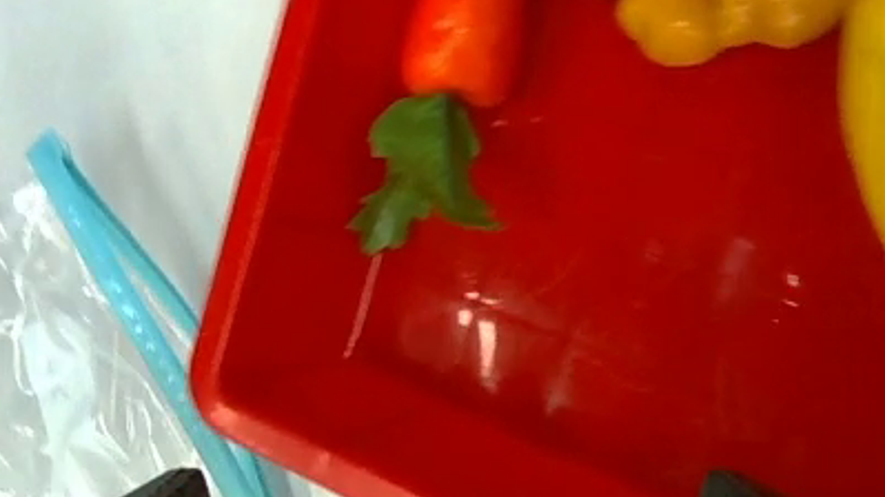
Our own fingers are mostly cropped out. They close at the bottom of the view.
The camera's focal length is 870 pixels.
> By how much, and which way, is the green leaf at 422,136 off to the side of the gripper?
About 0.4 in to the left.
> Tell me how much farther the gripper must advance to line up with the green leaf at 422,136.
Roughly 7.0 in ahead of the tips.
